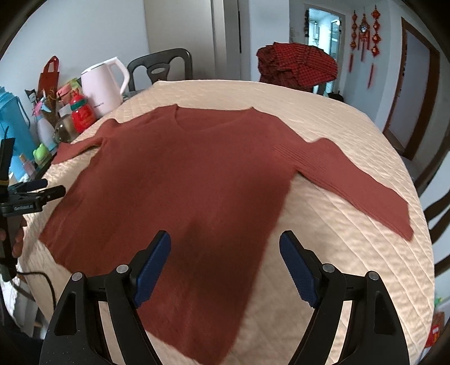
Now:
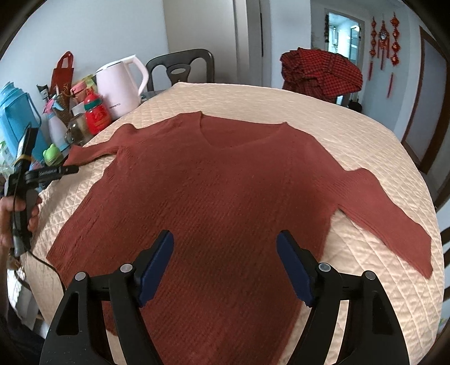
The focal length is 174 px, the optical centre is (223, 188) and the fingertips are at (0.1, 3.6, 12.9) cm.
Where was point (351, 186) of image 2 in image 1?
[312, 153]
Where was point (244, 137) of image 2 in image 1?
[215, 122]
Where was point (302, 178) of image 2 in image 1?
[266, 151]
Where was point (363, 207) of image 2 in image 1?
[325, 172]
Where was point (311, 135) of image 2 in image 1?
[276, 116]
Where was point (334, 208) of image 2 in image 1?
[293, 171]
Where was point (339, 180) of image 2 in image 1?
[300, 150]
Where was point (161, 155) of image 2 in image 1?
[140, 143]
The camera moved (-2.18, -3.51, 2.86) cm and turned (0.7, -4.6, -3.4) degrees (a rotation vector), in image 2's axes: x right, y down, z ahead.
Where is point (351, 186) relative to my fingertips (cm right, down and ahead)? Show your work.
Same point in image 1: (312, 153)
Lens distortion: too large to triangulate
Depth by eye ≈ 17.5 cm
Right of the camera ≈ 16.2 cm
Down from the camera ≈ -0.2 cm
From the fingertips = (right, down, depth) - fingertips = (16.2, -0.2, 17.5) - (0.1, 3.6, 12.9) = (16.1, -3.8, 4.6) cm
Between the fingers? no
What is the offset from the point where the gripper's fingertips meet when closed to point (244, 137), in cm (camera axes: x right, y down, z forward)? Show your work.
Same point in image 1: (215, 122)
Lens distortion: too large to triangulate
Depth by eye ≈ 28.3 cm
Right of the camera ≈ 3.6 cm
Down from the camera ≈ -8.6 cm
From the fingertips = (right, down, depth) - fingertips = (3.6, -8.6, 28.3) - (0.1, 3.6, 12.9) = (3.5, -12.2, 15.4) cm
Between the fingers? no
